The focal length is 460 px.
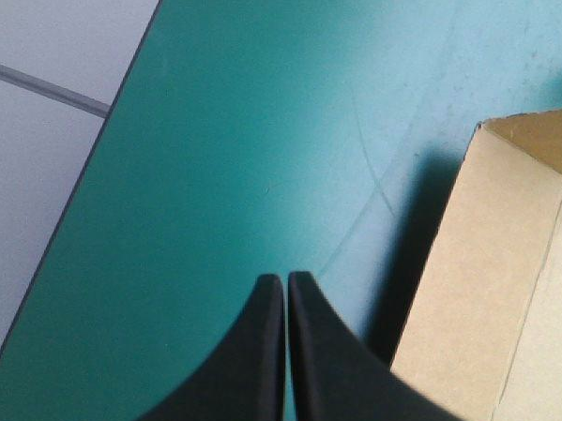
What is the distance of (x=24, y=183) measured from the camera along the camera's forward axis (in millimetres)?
314

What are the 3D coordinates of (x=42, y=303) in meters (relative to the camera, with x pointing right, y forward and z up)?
(-0.158, 0.313, -0.061)

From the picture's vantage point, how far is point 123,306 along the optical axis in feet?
1.034

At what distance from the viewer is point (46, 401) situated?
31.3 cm

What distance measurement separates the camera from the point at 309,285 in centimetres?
10.8

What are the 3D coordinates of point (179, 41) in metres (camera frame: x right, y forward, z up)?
(-0.070, 0.318, 0.118)

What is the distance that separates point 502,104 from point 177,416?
0.328 m

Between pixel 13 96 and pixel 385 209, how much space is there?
0.869 ft

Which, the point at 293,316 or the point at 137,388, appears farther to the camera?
the point at 137,388

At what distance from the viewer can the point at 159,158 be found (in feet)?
1.040

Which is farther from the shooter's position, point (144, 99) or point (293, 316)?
point (144, 99)

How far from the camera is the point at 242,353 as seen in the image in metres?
0.081

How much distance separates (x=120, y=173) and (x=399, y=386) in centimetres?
28.1

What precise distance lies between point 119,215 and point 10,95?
0.361 feet

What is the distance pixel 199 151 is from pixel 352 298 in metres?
0.146

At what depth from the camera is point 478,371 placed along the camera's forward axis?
32.3 centimetres

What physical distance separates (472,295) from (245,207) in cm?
16.6

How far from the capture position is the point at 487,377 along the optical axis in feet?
1.060

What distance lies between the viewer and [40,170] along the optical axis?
314 millimetres

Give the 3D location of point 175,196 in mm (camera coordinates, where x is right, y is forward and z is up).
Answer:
(-72, 317, 10)
